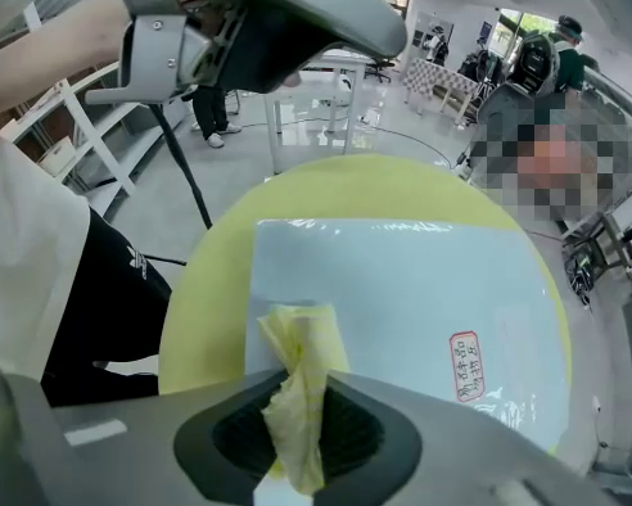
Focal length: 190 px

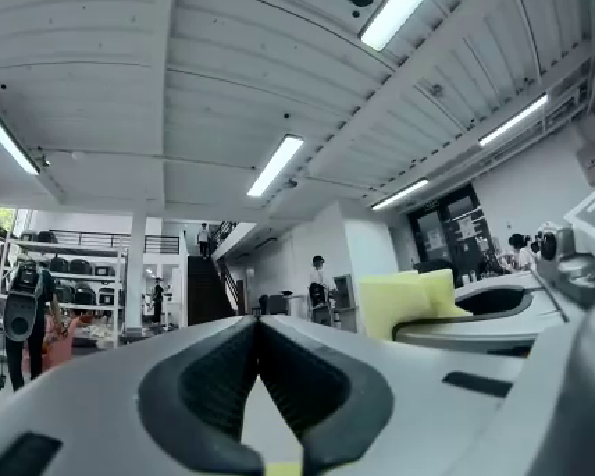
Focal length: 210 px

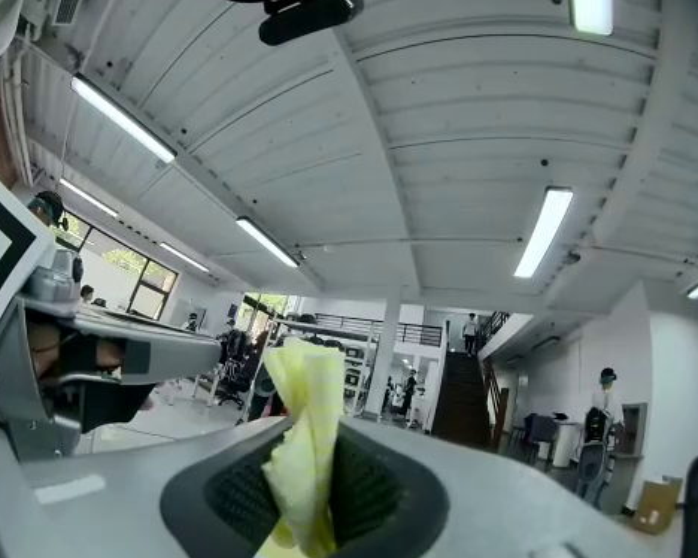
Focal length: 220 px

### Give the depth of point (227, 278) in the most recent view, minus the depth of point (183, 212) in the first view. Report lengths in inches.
134.2

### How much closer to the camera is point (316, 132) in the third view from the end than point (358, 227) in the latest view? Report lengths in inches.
37.6

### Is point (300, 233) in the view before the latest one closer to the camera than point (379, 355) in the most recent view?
No.

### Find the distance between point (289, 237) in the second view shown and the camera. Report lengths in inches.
210.3

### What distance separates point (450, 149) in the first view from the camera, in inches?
74.6

